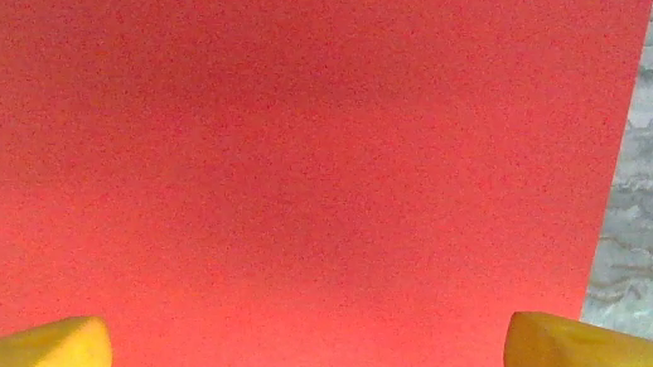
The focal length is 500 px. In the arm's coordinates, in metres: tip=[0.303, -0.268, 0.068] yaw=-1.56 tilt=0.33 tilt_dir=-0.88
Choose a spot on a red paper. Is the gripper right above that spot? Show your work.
Red paper: at (305, 160)
Going straight down, the gripper lands at: (260, 237)
Error right in the image ≈ 0.013 m
Error up in the image ≈ 0.022 m
Image right, in the arm's axes = (cos(yaw), sin(yaw)) = (cos(-1.56), sin(-1.56)) = (0.011, -1.000)
Image up, in the arm's axes = (-sin(yaw), cos(yaw)) = (1.000, 0.011)
Move = error right × image right + error up × image up = 0.013 × (0.011, -1.000) + 0.022 × (1.000, 0.011) = (0.022, -0.013) m
Goal = tip + move = (0.303, -0.268) + (0.022, -0.013) = (0.325, -0.281) m
Length of the move = √(0.022² + (-0.013)²) = 0.026 m
Lined up (within 0.02 m)? 0.026 ≥ 0.02, so no
